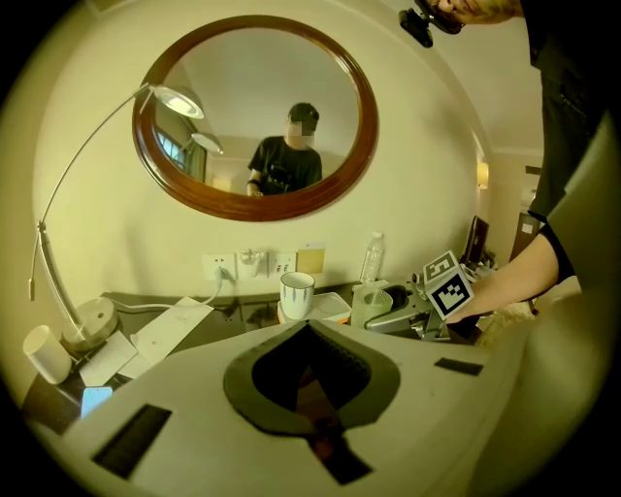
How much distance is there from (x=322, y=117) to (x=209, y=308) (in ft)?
2.197

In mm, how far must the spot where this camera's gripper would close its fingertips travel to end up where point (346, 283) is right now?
516

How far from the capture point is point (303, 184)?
0.411 metres

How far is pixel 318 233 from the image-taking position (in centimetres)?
48.9

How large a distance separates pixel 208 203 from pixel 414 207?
0.872m

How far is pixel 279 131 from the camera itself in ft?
1.158

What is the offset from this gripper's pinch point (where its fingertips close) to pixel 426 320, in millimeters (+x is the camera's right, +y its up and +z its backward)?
(194, -72, -81)

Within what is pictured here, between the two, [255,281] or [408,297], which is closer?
[408,297]

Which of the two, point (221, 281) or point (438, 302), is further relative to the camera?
point (221, 281)

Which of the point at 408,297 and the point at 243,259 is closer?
the point at 408,297

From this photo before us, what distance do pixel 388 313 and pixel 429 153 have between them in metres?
0.914

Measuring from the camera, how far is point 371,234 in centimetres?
57.4

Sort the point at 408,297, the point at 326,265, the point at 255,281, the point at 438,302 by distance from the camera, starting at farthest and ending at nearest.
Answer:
1. the point at 326,265
2. the point at 255,281
3. the point at 408,297
4. the point at 438,302

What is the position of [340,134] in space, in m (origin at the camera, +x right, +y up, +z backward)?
(0.112, 0.371, -0.411)

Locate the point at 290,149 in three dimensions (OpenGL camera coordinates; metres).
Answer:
(-0.045, 0.278, -0.377)

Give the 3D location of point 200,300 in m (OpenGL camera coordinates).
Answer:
(-0.328, -0.168, -0.381)

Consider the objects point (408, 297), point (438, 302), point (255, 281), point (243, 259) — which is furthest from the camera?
point (255, 281)

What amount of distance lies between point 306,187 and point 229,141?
0.252 metres

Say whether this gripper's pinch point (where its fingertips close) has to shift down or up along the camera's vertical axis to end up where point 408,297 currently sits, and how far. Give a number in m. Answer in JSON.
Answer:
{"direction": "down", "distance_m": 0.039}

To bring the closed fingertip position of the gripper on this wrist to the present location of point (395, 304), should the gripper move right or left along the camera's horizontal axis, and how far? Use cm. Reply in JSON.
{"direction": "right", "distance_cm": 18.7}

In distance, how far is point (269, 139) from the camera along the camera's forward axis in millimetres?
351

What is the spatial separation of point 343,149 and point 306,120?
0.154m

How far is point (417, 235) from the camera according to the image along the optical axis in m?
0.713

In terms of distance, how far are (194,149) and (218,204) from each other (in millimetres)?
173

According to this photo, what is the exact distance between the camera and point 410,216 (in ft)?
2.120

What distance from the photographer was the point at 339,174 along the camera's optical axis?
0.432 metres

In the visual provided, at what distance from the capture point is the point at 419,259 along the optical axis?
0.795 m
